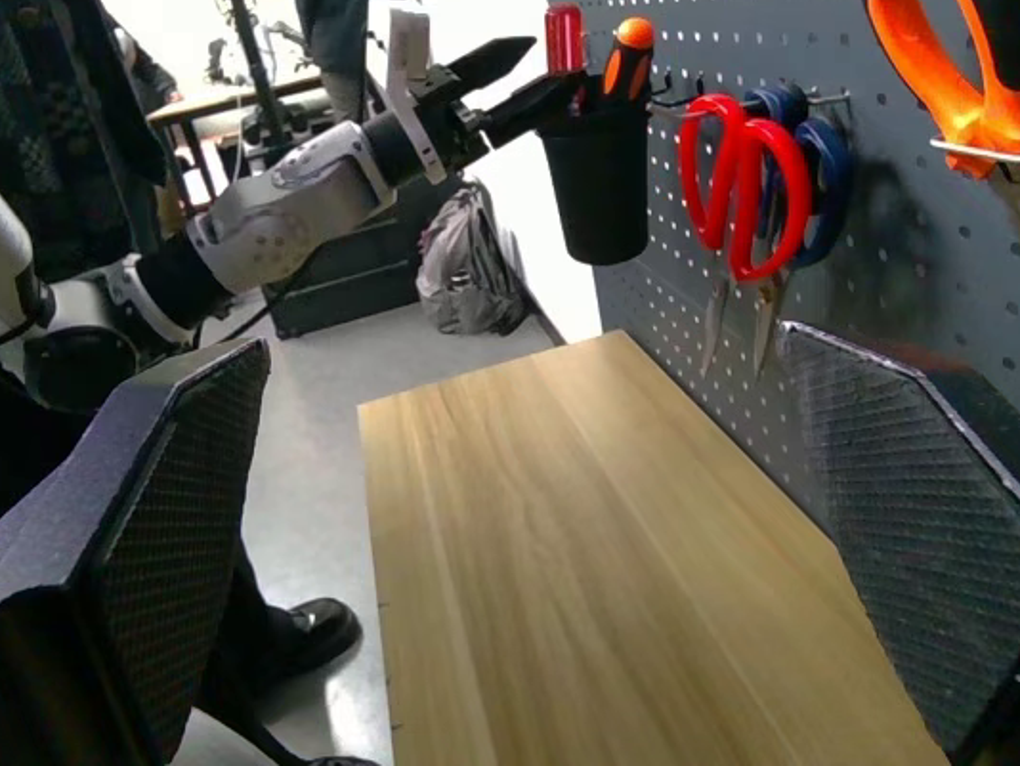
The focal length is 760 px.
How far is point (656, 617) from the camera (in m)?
0.44
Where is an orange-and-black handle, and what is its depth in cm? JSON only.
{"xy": [627, 73], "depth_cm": 43.2}
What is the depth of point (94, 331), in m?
0.45
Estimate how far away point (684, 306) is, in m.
0.63
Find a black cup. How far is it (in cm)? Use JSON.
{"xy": [596, 149], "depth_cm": 45.7}
